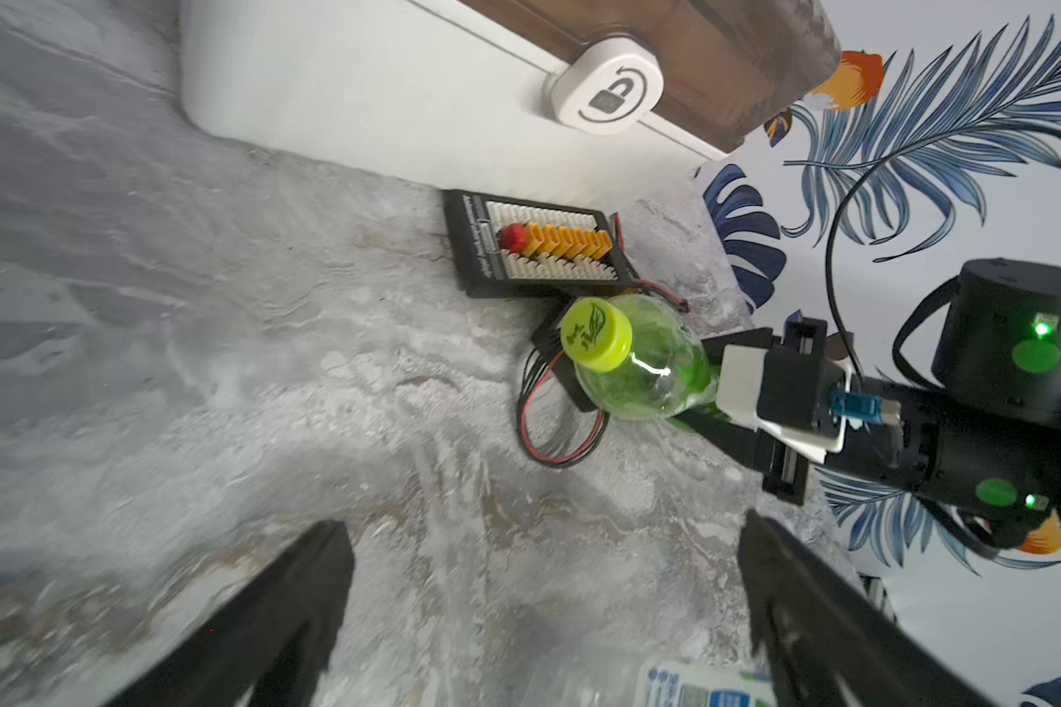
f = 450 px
Q1. Before I do anything, I need to know how wide the yellow-green cap is. Report lengths in centimetres. Leave out the unit.
A1. 3.8

Q2. Need depth of the green bottle from the camera. Report lengths in centimetres. Leave out the unit.
A2. 23.2

